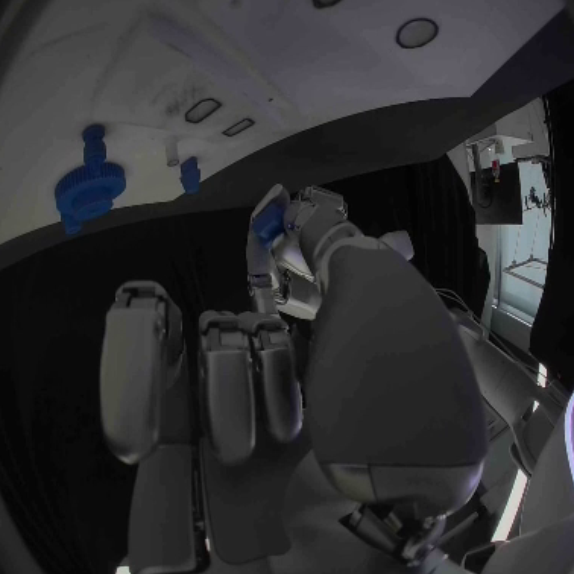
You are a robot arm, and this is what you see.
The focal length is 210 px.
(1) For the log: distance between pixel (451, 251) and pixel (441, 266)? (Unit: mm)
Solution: About 121 mm.
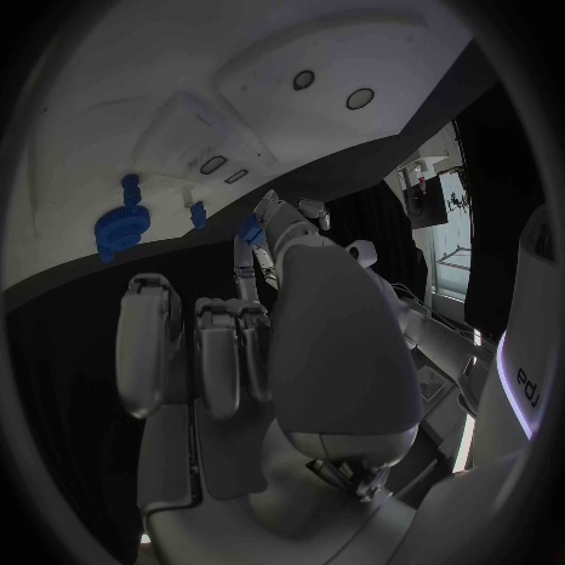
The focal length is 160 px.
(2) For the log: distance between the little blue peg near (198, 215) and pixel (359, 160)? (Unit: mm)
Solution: About 265 mm.
